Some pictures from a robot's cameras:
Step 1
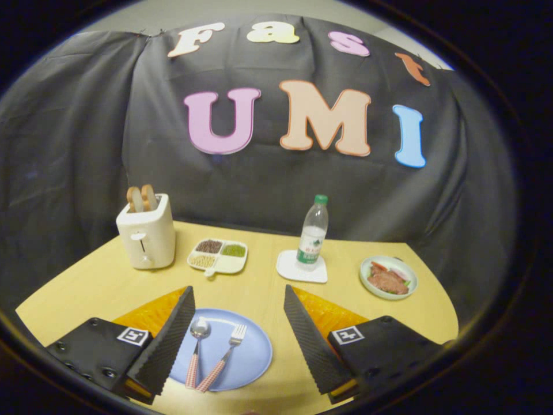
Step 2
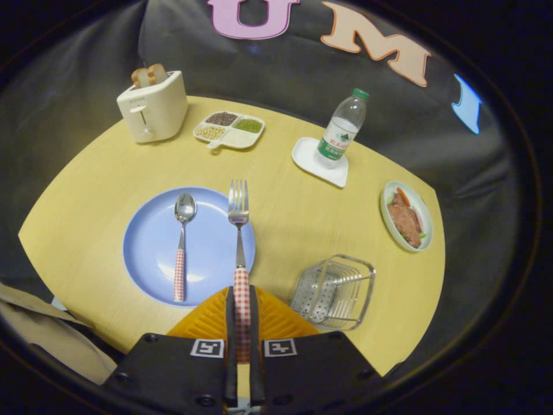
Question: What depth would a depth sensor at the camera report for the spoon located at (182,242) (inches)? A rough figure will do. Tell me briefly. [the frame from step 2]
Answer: Approximately 10 in.

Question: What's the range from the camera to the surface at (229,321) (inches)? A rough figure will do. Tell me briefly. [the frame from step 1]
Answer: The camera is 11 in from the surface at (229,321).

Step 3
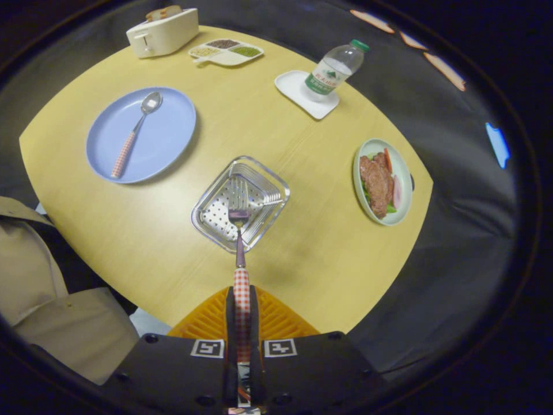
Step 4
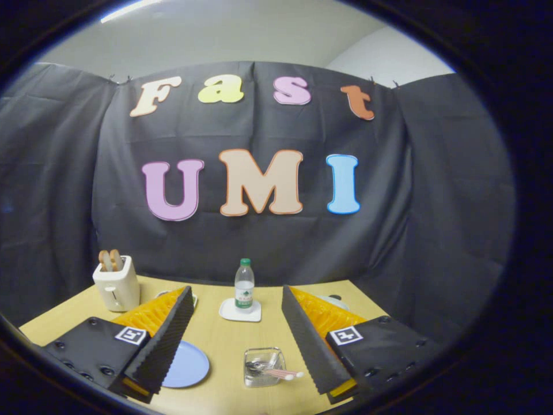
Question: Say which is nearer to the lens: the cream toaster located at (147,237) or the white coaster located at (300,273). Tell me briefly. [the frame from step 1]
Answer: I'd say the cream toaster.

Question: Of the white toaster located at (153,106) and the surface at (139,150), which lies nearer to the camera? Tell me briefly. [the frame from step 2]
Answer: It looks like the white toaster located at (153,106) is nearer.

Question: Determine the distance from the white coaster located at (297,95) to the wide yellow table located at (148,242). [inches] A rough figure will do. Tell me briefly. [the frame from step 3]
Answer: Estimated: 17 in.

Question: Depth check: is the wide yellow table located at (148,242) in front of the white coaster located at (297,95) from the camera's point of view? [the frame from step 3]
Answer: Yes.

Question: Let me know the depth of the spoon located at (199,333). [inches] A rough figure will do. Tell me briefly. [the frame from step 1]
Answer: The depth is 9 in.

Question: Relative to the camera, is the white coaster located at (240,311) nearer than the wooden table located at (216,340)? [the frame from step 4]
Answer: No.

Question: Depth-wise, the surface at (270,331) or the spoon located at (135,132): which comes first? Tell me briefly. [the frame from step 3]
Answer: the surface at (270,331)

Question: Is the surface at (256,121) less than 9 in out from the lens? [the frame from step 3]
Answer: No.

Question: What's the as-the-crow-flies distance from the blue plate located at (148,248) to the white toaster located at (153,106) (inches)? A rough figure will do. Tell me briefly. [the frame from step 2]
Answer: Just about 13 in.

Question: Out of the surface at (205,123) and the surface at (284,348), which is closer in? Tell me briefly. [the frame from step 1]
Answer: Closer: the surface at (284,348)

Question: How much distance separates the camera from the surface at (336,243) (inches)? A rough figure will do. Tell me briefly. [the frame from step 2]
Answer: The surface at (336,243) sits about 13 in away.

